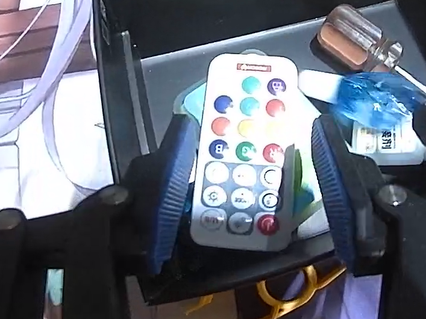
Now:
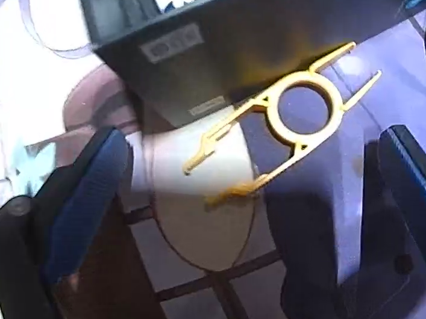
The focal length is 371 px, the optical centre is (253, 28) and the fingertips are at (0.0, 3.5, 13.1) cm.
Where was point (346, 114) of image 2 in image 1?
[319, 290]
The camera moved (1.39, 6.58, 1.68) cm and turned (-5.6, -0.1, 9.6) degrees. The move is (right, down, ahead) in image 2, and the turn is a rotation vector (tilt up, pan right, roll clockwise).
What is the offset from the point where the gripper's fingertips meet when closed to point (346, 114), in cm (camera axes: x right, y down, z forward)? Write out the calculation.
In image 1: (319, 290)
Lens distortion: too large to triangulate
Depth by eye ≈ 13.3 cm
Right of the camera ≈ 3.5 cm
Down from the camera ≈ 3.2 cm
Offset = (right, down, depth) - fingertips = (3.5, 3.2, 13.3) - (0.0, 3.5, 13.1) = (3.5, -0.3, 0.2) cm
Would the fingertips close on that exact spot? maybe
